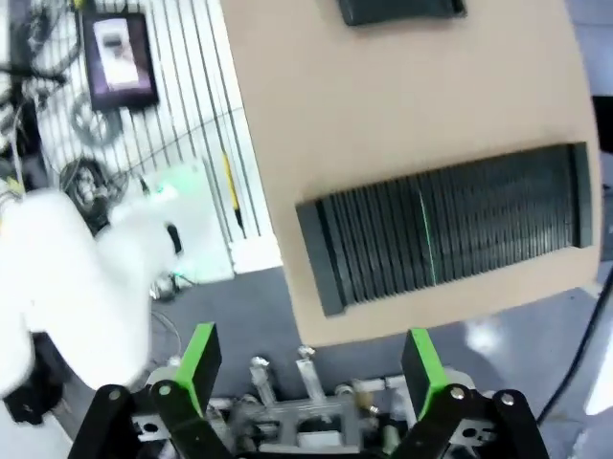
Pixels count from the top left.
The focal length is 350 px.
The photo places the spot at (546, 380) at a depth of 162.8 cm.
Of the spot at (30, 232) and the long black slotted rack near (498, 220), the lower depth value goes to the spot at (30, 232).
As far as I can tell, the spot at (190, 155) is 63.1 cm from the camera.
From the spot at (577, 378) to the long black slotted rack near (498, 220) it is 210.4 cm.
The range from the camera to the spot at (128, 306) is 36.8 cm.
